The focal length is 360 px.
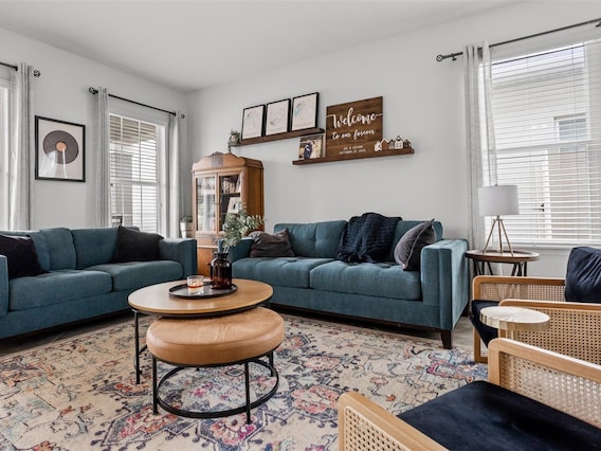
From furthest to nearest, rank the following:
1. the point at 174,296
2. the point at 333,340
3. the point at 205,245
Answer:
the point at 205,245 > the point at 333,340 > the point at 174,296

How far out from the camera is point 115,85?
14.5 ft

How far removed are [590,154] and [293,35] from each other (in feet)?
9.51

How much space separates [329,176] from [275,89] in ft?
4.58

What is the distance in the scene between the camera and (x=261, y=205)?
4.63 m

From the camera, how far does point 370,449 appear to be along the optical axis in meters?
0.83

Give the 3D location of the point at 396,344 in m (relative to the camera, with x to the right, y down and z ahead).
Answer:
(0.67, 0.83, 2.55)

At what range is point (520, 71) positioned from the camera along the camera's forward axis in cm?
328

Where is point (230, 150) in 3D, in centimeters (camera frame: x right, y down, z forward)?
(-97, -103, 492)

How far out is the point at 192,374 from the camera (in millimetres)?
2055

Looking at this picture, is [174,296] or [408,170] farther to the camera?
[408,170]

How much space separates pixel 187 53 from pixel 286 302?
303 cm

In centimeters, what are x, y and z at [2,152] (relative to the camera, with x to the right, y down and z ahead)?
(-295, -72, 346)

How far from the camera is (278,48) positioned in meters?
4.01

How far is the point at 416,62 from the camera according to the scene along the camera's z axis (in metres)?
3.67

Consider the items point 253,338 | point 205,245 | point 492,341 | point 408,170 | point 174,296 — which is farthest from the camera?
point 205,245

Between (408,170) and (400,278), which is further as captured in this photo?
(408,170)

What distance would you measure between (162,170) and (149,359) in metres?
3.39

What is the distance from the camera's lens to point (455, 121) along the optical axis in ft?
11.5

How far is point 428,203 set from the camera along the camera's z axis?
3.63 meters

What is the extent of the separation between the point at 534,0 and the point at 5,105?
197 inches

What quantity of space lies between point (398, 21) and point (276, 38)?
1.23 metres

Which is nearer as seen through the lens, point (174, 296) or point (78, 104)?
point (174, 296)
